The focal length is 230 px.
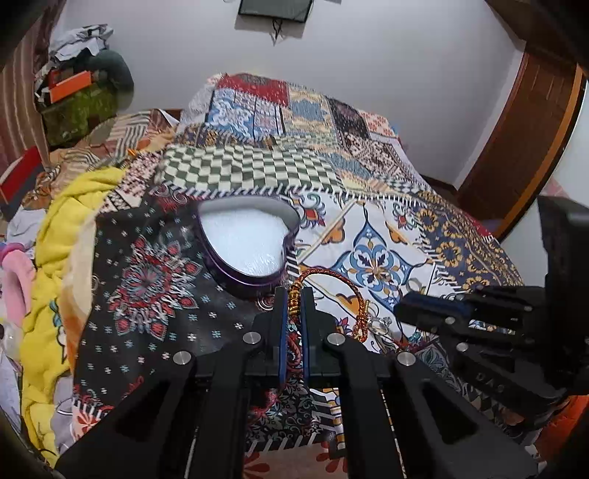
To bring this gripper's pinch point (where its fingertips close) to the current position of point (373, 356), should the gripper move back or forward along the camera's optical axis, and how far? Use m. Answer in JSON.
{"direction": "back", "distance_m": 0.060}

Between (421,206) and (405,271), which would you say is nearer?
(405,271)

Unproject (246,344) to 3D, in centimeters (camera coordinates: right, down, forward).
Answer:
(-1.8, 4.0, 7.7)

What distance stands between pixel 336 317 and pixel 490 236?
35.7cm

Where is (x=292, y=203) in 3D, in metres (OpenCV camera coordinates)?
(-0.004, -0.039, 0.261)

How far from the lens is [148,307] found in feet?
0.484

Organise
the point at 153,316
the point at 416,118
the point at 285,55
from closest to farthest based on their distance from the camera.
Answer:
1. the point at 153,316
2. the point at 285,55
3. the point at 416,118

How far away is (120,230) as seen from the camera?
195mm

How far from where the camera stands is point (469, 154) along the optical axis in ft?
5.430

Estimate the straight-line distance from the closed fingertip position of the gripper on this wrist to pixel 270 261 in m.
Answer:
0.059

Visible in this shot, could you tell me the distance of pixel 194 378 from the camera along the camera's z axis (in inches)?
2.36

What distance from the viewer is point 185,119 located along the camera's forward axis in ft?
1.596

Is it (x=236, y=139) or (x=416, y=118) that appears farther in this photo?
(x=416, y=118)

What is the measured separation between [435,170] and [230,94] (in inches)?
80.42

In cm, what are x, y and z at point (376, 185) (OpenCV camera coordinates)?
(13.2, -8.6, 34.9)

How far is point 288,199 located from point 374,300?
14.9cm

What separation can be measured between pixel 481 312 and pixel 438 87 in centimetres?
187.5

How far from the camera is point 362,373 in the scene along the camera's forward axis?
0.197 ft

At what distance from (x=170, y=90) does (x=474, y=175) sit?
2592mm

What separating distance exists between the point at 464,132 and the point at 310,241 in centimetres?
219.0

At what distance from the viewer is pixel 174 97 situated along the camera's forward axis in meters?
1.153

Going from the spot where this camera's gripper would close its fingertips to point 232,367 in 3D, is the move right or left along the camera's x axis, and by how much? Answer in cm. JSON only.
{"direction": "left", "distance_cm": 2.1}

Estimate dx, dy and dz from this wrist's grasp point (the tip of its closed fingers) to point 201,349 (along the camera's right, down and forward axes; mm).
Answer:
(-67, 45, 6)

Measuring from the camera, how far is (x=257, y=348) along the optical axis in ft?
0.247

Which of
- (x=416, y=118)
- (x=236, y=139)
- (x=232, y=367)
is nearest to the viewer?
(x=232, y=367)

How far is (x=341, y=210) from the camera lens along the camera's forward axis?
264 millimetres

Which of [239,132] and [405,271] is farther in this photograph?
[239,132]
